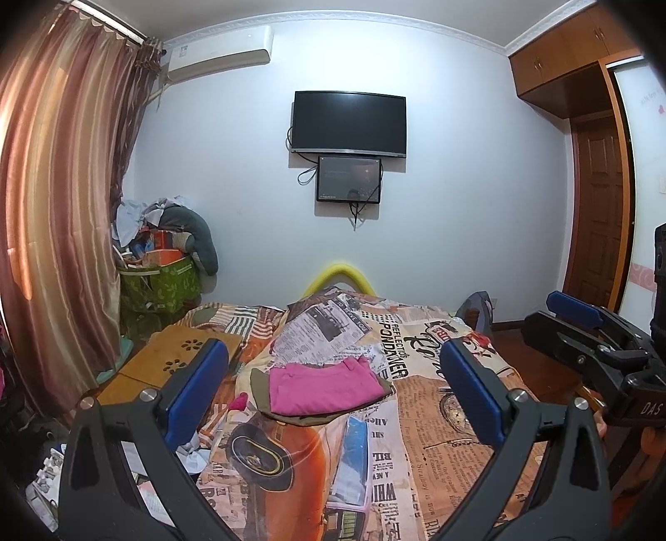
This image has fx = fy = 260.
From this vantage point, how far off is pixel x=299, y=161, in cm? 155.2 centimetres
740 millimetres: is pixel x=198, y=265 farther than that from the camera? Yes
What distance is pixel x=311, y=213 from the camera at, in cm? 163.4 centimetres
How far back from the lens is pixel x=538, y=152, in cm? 149.8 centimetres
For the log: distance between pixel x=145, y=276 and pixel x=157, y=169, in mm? 890 millimetres
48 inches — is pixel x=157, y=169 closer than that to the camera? No
